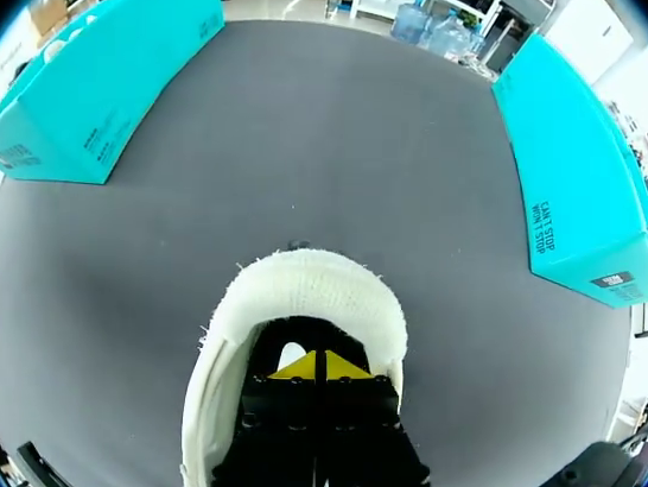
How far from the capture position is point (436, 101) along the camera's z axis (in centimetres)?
23.3

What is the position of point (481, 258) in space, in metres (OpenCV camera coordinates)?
(0.133, 0.010, 0.182)

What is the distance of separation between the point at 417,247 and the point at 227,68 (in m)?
0.275

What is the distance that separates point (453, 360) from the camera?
0.155m

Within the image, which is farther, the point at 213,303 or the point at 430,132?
the point at 430,132

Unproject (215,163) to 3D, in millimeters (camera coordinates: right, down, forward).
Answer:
(-87, -66, 180)

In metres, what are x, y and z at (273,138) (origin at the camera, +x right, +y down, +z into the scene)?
(-0.041, -0.088, 0.192)

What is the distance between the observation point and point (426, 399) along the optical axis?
14.5 centimetres

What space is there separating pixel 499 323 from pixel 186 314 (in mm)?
245

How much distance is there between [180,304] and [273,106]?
18.4 centimetres

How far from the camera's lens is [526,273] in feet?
0.604

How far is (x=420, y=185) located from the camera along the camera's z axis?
7.61 inches

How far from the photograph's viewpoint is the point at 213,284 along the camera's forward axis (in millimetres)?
154

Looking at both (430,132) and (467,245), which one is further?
(430,132)

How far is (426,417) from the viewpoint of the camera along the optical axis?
14.1cm

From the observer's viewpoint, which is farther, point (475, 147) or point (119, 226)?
point (475, 147)

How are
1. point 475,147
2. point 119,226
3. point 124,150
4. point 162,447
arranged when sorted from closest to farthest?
point 162,447, point 119,226, point 124,150, point 475,147

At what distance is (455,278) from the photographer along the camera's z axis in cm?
17.4

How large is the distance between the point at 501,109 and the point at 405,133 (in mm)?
201

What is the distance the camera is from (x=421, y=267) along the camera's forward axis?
0.173m

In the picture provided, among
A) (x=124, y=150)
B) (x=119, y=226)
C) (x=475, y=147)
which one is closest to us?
(x=119, y=226)

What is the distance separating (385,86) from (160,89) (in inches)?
9.90
